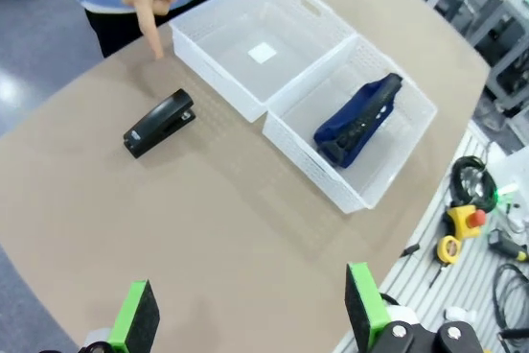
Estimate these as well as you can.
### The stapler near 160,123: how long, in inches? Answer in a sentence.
The longest side of the stapler near 160,123 is approximately 4.7 inches.

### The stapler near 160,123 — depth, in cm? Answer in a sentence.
Measured from the camera, the stapler near 160,123 is 48.6 centimetres away.

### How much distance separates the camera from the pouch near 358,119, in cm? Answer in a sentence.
In this image, the depth of the pouch near 358,119 is roughly 49.3 centimetres.

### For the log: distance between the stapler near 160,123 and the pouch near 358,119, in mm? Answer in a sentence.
The straight-line distance between the stapler near 160,123 and the pouch near 358,119 is 294 millimetres.

